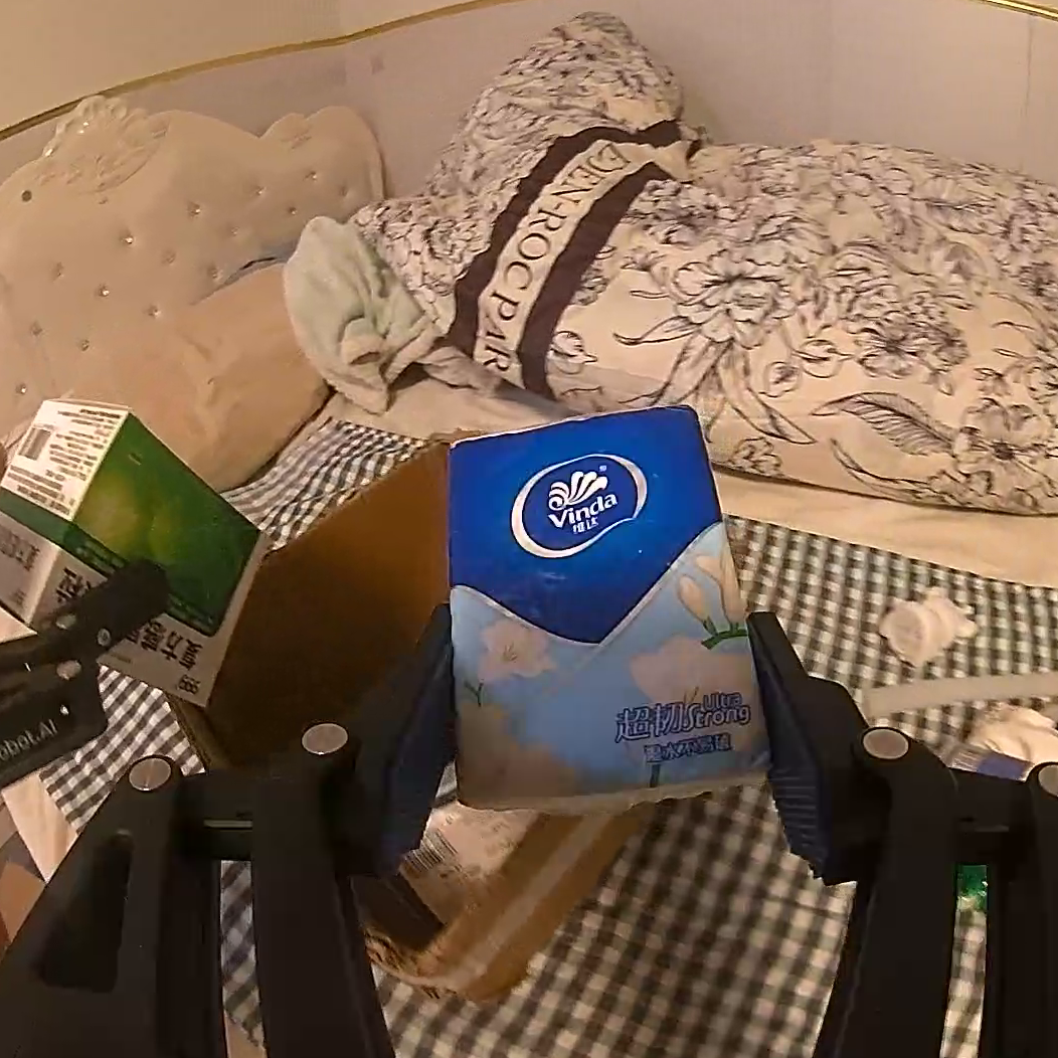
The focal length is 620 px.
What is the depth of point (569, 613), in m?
0.103
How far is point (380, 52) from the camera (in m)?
1.389
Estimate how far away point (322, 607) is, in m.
0.370
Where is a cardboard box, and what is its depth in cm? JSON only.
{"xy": [95, 496], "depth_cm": 14.1}
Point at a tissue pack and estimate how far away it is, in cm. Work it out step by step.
Pixel: (597, 609)
Edges: (453, 636), (738, 588)
Apparent size = √((738 − 453)² + (636 − 588)²) = 289 px
Real size ≈ 5.0 cm
Distance from the camera = focal length × real size ÷ apparent size = 620 × 5.0 ÷ 289 = 10.7 cm
